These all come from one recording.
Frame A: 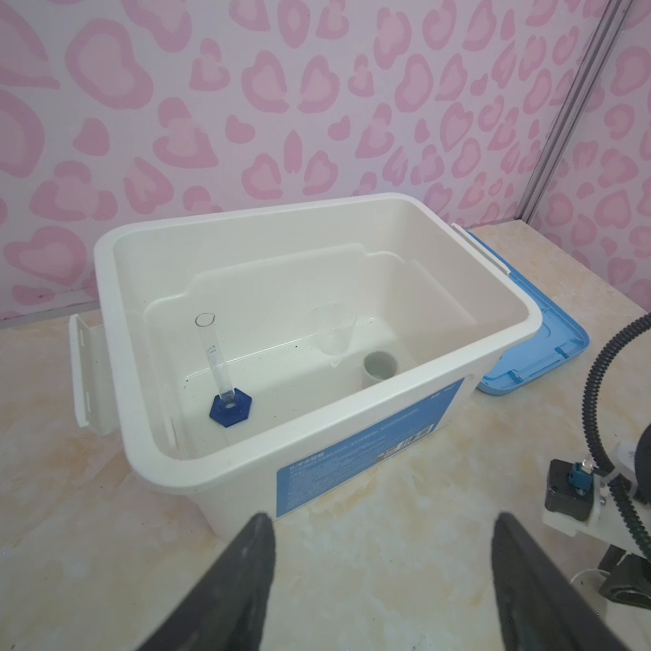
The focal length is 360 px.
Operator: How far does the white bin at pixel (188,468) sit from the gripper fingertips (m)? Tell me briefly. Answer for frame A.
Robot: Something like 0.129 meters.
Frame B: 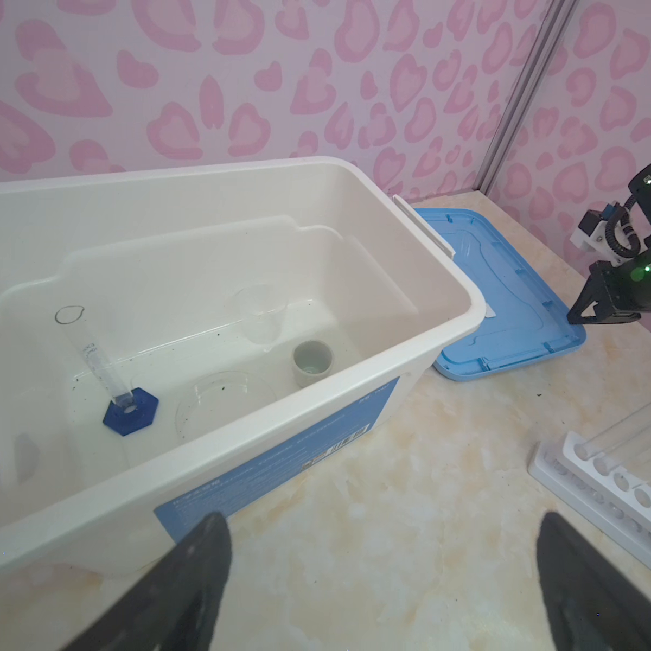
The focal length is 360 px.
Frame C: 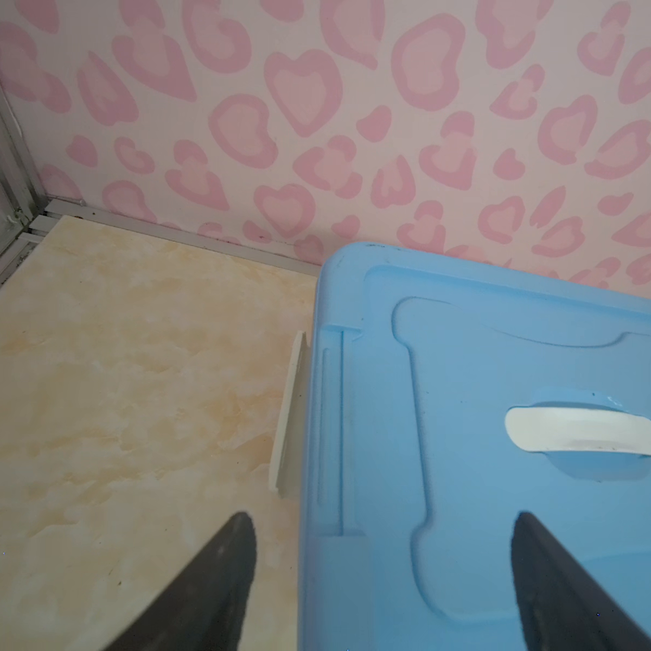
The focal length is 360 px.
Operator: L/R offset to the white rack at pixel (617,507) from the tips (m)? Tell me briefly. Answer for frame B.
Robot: Best guess: 0.256 meters right.
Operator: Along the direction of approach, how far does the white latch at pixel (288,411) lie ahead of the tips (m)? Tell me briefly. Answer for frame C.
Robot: About 0.102 meters, forward only.
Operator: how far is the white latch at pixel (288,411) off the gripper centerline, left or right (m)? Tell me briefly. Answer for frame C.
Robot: Best guess: 0.049 meters left.
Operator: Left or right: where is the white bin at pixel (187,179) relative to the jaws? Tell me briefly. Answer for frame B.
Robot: Left, as far as I can tell.
